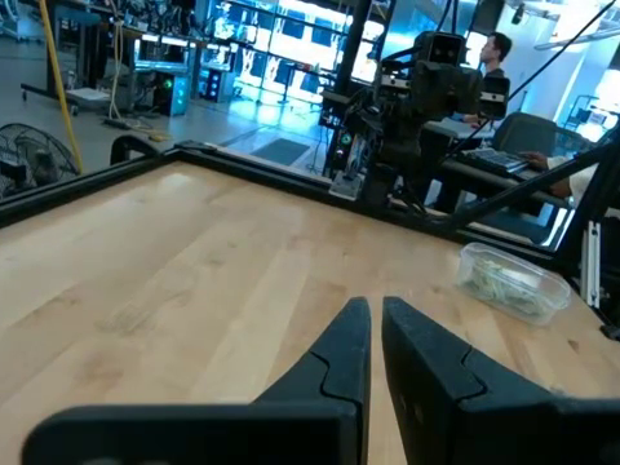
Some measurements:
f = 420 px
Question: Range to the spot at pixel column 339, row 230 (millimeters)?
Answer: 659 mm

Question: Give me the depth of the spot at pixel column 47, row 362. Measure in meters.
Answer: 0.295 m

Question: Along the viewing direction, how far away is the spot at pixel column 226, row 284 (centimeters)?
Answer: 44.0 cm

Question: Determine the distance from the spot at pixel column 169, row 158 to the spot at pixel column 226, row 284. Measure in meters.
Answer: 0.400 m

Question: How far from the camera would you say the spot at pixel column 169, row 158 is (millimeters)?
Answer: 755 mm

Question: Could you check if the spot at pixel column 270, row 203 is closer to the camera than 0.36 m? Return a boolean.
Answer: false

